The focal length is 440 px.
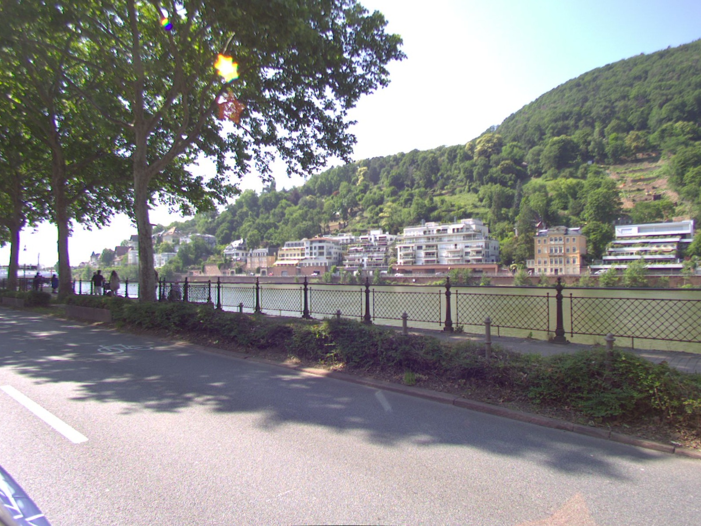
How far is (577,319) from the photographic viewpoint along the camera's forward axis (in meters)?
8.60

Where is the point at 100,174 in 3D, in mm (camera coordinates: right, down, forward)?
(-17832, -6146, 30901)

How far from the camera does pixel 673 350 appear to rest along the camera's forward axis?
778 centimetres

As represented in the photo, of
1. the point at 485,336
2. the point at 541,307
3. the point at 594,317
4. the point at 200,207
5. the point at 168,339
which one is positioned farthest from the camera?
the point at 200,207

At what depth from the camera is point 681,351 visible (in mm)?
7666

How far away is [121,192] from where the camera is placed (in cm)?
3358

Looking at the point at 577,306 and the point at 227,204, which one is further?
the point at 227,204

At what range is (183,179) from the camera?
26.1m

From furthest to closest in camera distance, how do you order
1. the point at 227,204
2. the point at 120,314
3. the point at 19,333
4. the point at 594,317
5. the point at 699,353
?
the point at 227,204 → the point at 120,314 → the point at 19,333 → the point at 594,317 → the point at 699,353

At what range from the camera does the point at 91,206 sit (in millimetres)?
38028

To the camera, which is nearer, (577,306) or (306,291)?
(577,306)

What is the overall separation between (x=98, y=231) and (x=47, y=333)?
27.8 metres

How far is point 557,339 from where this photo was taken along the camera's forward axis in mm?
8793

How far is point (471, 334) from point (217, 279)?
10.6m

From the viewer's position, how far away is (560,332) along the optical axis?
874 cm

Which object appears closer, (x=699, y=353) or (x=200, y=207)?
(x=699, y=353)

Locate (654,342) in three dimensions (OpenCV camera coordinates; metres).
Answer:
(5.67, 1.44, 8.23)

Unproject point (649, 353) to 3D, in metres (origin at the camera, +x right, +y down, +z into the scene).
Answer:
(5.17, 1.51, 7.62)

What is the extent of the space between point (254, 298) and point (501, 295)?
9042 millimetres

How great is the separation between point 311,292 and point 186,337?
428 centimetres

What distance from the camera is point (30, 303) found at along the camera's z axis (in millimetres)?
19475

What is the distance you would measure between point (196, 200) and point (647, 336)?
25.7m

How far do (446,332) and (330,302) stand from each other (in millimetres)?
3881
